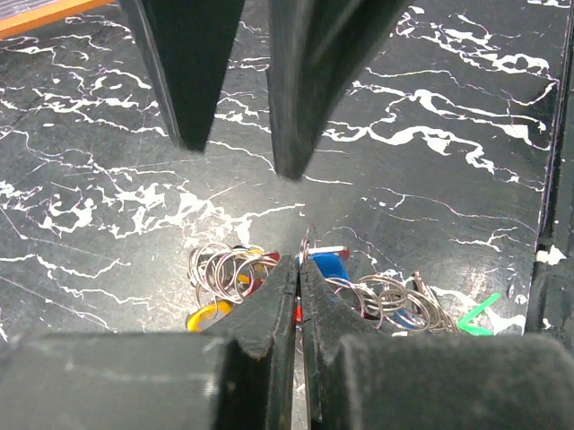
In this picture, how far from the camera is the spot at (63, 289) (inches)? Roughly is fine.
11 inches.
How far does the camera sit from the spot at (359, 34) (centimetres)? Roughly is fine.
12 centimetres.
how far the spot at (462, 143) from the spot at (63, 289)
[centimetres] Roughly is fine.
31 centimetres.
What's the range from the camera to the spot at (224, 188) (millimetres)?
299 millimetres.
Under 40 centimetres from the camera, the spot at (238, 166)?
Yes.
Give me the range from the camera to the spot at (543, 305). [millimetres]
230 millimetres.
